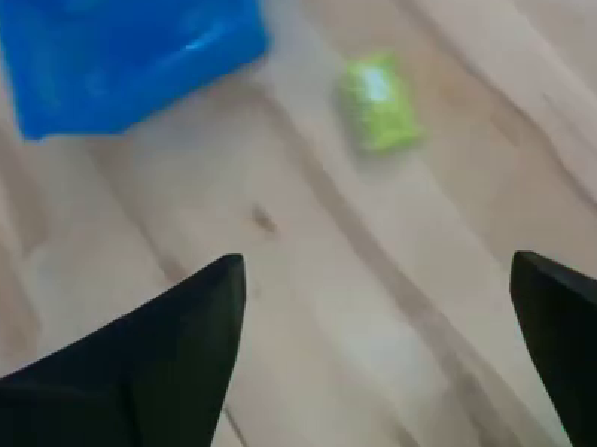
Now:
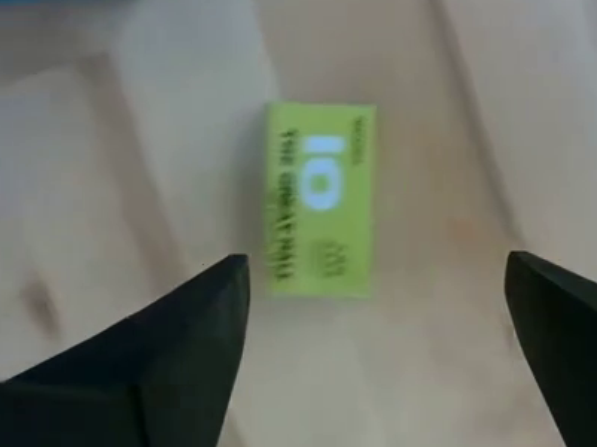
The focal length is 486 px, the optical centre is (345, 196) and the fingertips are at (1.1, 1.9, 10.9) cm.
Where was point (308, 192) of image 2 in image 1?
[372, 95]
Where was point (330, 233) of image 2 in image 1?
[388, 109]
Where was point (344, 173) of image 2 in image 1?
[387, 82]
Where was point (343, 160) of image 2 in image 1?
[385, 76]
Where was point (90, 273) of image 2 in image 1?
[280, 193]
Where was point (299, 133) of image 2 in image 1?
[361, 73]
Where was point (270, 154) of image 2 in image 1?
[349, 86]
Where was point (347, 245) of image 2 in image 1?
[398, 112]
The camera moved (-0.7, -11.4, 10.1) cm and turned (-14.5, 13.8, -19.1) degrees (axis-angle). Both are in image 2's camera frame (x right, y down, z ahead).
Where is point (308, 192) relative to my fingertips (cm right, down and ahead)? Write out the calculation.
Match in image 1: (372, 95)
Lens distortion: small
Corrected for the turn = (372, 95) rotated by (14.5, -13.8, 19.1) degrees = (310, -47)
Disparity in y = -47 - 192 = -239 px
Pixels from centre = -47 - 196 = -243 px
Depth = (focal length * move down - pixels from centre * move ahead) / disparity = (486 * (-11.4) - (-243) * 10.1) / (-239) = (-5540.4 - (-2454.3)) / (-239) = -3086.1 / (-239) = 12.9 cm
Right of the camera = (x - centre x) * depth / focal length = (308 - 345) * 12.9 / 486 = -1.0 cm
Down from the camera = (y - centre y) * depth / focal length = (192 - 196) * 12.9 / 486 = -0.1 cm
From the fingertips = (right, down, depth) - fingertips = (-1.0, -0.1, 12.9) - (1.1, 1.9, 10.9) = (-2.1, -2.0, 2.0) cm
Would closing now pinch that exact spot? no
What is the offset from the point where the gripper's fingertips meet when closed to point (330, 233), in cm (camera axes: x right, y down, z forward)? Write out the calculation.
Match in image 1: (388, 109)
Lens distortion: small
Corrected for the turn = (388, 109) rotated by (14.5, -13.8, 19.1) degrees = (321, -24)
Disparity in y = -24 - 233 = -257 px
Pixels from centre = -24 - 196 = -220 px
Depth = (focal length * move down - pixels from centre * move ahead) / disparity = (486 * (-11.4) - (-220) * 10.1) / (-257) = (-5540.4 - (-2222)) / (-257) = -3318.4 / (-257) = 12.9 cm
Right of the camera = (x - centre x) * depth / focal length = (330 - 345) * 12.9 / 486 = -0.4 cm
Down from the camera = (y - centre y) * depth / focal length = (233 - 196) * 12.9 / 486 = 1.0 cm
From the fingertips = (right, down, depth) - fingertips = (-0.4, 1.0, 12.9) - (1.1, 1.9, 10.9) = (-1.5, -0.9, 2.0) cm
Would closing now pinch that exact spot? no
